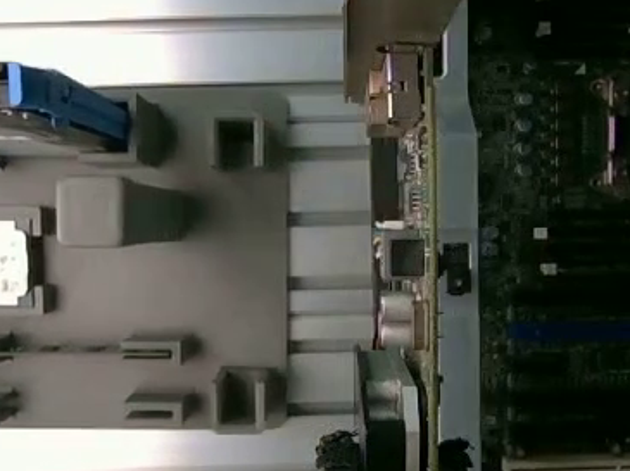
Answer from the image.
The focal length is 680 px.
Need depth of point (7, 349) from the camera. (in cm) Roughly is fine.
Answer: Approx. 41 centimetres.
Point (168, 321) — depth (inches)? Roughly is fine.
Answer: Approx. 17 inches.
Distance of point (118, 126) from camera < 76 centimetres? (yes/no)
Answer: Yes.
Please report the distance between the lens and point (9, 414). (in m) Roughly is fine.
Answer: Approx. 0.42 metres.
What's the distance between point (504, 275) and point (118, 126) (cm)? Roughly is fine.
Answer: Approx. 23 centimetres.
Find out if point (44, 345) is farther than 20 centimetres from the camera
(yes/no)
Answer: Yes.
